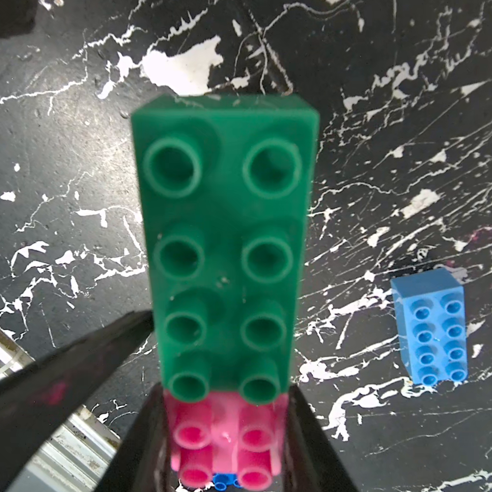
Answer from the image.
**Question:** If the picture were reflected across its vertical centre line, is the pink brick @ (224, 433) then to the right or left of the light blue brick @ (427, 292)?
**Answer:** right

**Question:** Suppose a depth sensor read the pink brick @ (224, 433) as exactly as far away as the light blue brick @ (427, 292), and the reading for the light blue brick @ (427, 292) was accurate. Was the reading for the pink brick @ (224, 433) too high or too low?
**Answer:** too high

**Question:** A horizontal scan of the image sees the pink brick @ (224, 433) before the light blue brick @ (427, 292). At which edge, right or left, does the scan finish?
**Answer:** right

